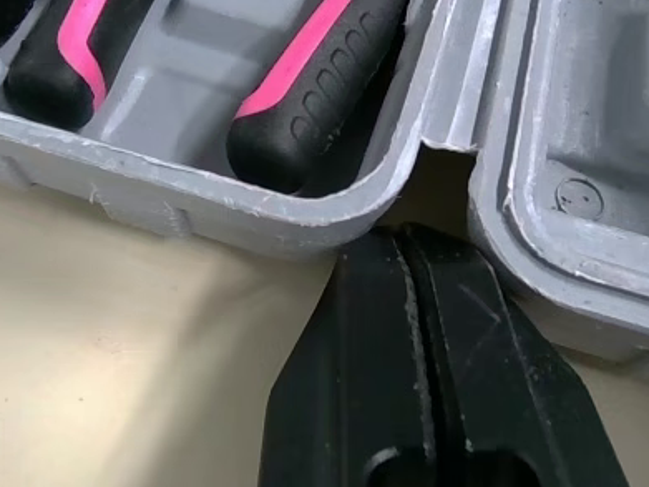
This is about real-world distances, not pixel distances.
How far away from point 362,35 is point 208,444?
0.059m

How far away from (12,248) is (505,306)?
69 millimetres

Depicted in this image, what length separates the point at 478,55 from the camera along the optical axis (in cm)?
9.1

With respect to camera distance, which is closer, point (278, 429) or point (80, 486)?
point (278, 429)

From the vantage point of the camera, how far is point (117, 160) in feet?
0.258

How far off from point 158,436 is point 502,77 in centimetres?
6.6

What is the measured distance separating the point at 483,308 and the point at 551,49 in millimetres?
44

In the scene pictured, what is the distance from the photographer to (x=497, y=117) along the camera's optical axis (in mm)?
86

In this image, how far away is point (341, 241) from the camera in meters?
0.082

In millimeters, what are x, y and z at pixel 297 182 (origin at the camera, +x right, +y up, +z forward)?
(-3, 8, 86)

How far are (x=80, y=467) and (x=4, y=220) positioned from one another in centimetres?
3.8

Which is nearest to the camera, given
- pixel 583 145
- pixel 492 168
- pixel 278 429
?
pixel 278 429

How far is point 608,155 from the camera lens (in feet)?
0.334

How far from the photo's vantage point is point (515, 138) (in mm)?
83

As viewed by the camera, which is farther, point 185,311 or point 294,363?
point 185,311

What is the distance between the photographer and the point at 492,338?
0.067 m

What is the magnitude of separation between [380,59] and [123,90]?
41 mm

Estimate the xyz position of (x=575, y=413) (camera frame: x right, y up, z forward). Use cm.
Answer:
(2.3, -1.6, 6.2)

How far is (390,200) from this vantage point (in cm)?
8.0

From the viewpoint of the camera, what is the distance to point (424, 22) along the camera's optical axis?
0.093m

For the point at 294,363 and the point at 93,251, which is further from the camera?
the point at 93,251

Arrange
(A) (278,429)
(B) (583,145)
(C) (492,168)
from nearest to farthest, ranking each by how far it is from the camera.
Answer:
(A) (278,429) → (C) (492,168) → (B) (583,145)

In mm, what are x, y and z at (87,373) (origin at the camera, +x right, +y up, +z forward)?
(-32, -17, 89)
